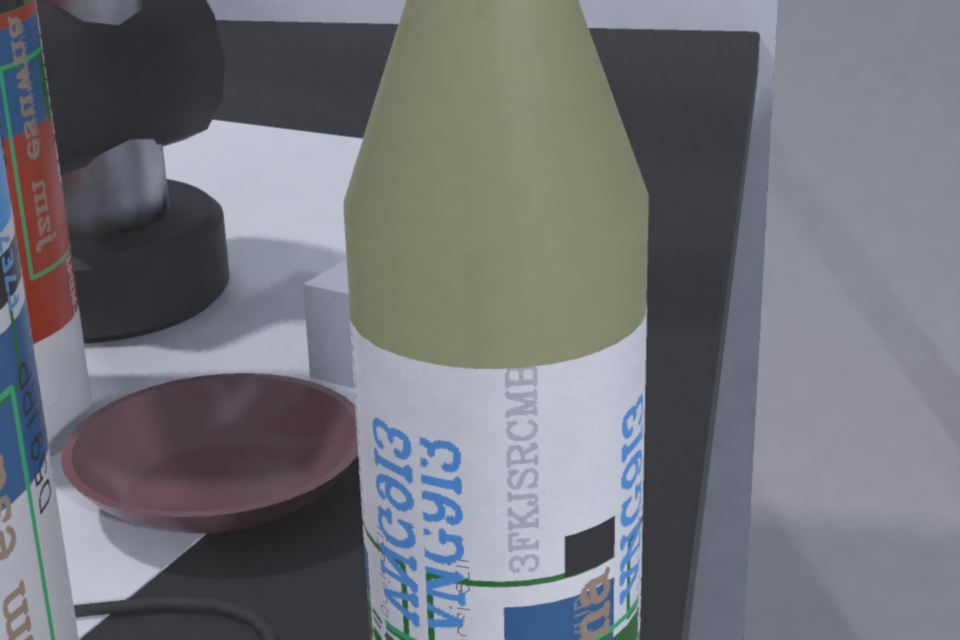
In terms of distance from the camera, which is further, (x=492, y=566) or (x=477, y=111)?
(x=492, y=566)

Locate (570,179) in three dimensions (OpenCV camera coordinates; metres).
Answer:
(0.016, -0.025, 0.280)

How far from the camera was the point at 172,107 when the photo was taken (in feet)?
1.902

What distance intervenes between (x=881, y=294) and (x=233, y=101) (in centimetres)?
174.7

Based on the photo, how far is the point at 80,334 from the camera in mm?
511

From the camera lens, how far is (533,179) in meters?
0.277

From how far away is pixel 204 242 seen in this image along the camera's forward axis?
0.592m

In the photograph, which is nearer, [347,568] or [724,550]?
[347,568]

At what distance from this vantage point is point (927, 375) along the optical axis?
2179 mm

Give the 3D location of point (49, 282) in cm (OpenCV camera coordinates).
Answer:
(-13.5, -1.2, 48.4)

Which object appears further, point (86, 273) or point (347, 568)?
point (86, 273)

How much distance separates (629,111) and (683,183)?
0.123 m

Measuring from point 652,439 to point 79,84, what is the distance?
23.4 cm

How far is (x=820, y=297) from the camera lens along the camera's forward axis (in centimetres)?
244.1

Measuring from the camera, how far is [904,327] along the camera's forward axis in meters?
2.329

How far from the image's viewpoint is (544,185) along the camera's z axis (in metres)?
0.278

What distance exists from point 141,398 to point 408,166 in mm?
241
